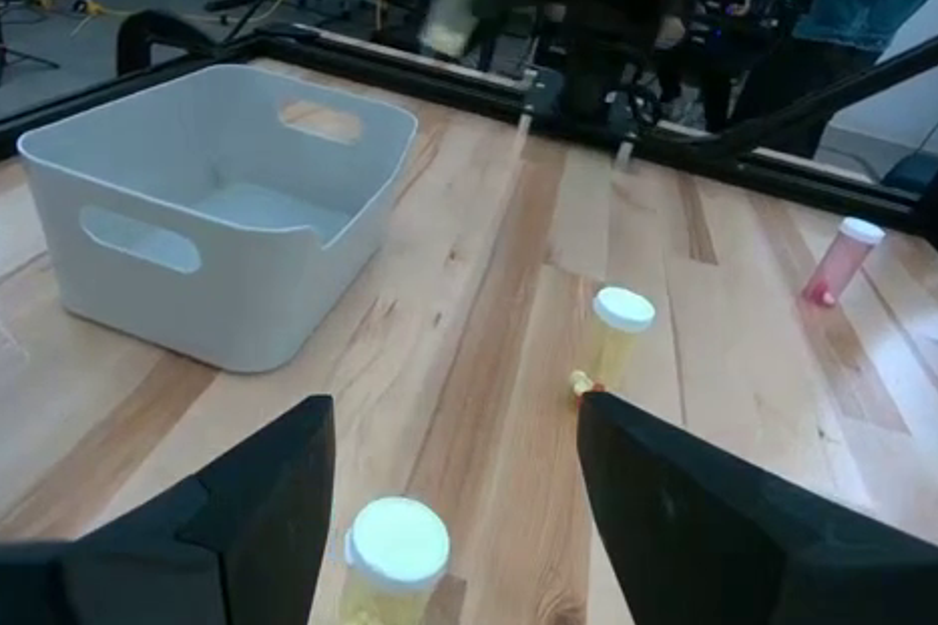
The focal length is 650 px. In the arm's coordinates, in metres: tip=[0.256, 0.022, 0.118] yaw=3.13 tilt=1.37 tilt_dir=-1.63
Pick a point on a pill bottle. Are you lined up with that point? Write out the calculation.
Pill bottle: pixel (396, 537)
Spot straight below the gripper: below the image
Offset right in the image ~ 0.004 m
Offset up in the image ~ 0.039 m
Image right, in the arm's axes = (cos(yaw), sin(yaw)) = (cos(3.13), sin(3.13)) = (-1.000, 0.012)
Image up, in the arm's axes = (-sin(yaw), cos(yaw)) = (-0.012, -1.000)
Move = offset right * image right + offset up * image up = 0.004 * (-1.000, 0.012) + 0.039 * (-0.012, -1.000) = (-0.004, -0.039) m
Target = tip + move = (0.256, 0.022) + (-0.004, -0.039) = (0.252, -0.017) m
Distance to move = sqrt((-0.004)**2 + (-0.039)**2) = 0.039 m
Lined up (within 0.02 m)? 0.039 >= 0.02, so no
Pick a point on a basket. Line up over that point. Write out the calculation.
Basket: pixel (213, 181)
Spot straight below the gripper: below the image
Offset right in the image ~ -0.122 m
Offset up in the image ~ 0.340 m
Image right, in the arm's axes = (cos(yaw), sin(yaw)) = (cos(3.13), sin(3.13)) = (-1.000, 0.012)
Image up, in the arm's axes = (-sin(yaw), cos(yaw)) = (-0.012, -1.000)
Move = offset right * image right + offset up * image up = -0.122 * (-1.000, 0.012) + 0.340 * (-0.012, -1.000) = (0.118, -0.341) m
Target = tip + move = (0.256, 0.022) + (0.118, -0.341) = (0.374, -0.319) m
Distance to move = sqrt(0.118**2 + (-0.341)**2) = 0.361 m
Lined up already (within 0.02 m)? 0.361 >= 0.02, so no
